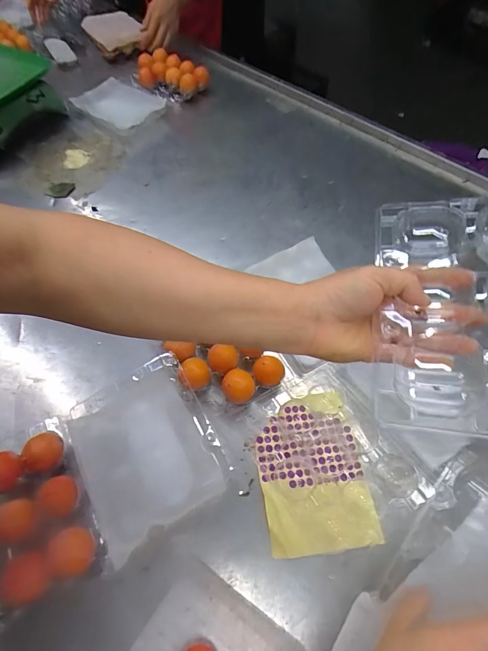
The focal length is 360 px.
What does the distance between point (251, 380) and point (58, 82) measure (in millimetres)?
892

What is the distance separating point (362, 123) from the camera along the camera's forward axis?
874 millimetres

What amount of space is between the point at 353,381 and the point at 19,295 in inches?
15.93

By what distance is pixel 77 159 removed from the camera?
0.803 metres

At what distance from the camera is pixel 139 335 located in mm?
297

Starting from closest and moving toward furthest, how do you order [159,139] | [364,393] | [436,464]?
[436,464]
[364,393]
[159,139]

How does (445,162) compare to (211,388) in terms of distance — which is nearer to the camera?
(211,388)

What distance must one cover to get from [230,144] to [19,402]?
27.61 inches

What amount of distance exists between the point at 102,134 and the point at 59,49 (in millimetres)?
478

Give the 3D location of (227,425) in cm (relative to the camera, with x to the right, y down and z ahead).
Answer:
(-2.3, 13.6, 48.9)

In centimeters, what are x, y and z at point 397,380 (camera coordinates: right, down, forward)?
(20.2, 7.3, 47.5)

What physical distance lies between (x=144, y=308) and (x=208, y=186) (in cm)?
55.1

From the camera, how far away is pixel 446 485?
0.420 meters

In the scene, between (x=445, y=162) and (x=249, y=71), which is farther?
(x=249, y=71)

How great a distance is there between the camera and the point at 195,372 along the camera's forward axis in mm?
485

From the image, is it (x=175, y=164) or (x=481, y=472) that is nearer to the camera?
(x=481, y=472)

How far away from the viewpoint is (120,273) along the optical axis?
0.861 ft

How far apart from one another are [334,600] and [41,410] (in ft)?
1.429

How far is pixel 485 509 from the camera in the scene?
0.378 meters

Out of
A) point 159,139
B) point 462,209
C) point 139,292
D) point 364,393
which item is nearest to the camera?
point 139,292

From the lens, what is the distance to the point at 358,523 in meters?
0.401

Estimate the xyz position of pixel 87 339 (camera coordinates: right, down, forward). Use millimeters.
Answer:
(-238, 21, 548)

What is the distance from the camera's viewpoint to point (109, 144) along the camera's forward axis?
0.824 metres
